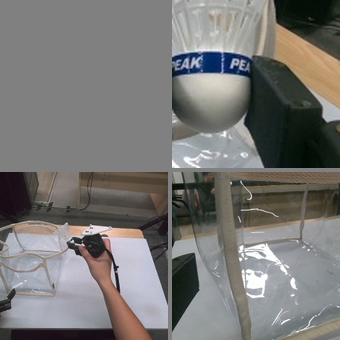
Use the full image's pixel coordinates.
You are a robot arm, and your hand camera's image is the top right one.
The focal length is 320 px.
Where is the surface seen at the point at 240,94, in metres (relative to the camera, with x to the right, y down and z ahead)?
(-0.005, 0.003, 0.102)

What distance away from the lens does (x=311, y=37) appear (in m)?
1.780

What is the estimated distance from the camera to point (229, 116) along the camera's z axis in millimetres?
101

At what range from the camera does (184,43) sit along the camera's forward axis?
0.334 feet

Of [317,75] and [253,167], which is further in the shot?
[317,75]

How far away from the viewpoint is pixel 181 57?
100mm

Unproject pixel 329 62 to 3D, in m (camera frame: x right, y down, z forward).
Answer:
(0.104, -0.032, 0.506)

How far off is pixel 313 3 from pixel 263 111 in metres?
1.738

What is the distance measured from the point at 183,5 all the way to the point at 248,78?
0.104 feet

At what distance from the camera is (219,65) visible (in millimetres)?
99

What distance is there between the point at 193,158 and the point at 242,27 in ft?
0.847

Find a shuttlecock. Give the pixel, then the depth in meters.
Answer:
(210, 25), 0.101 meters

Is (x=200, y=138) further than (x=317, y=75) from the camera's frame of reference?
No

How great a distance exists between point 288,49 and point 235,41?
419mm

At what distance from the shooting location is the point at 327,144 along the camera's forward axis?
0.075m

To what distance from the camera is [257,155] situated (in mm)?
352

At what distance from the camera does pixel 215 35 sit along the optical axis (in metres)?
0.102
